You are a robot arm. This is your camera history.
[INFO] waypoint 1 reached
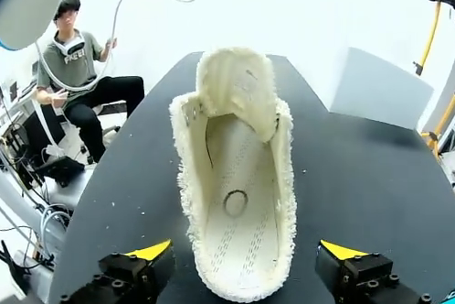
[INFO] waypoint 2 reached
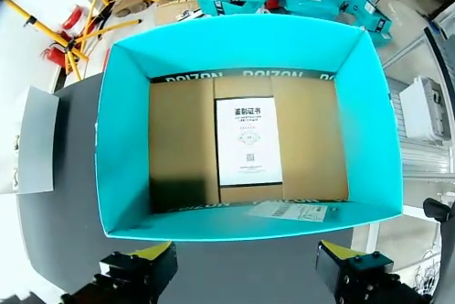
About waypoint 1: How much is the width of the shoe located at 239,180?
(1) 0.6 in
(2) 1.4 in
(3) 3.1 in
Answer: (3) 3.1 in
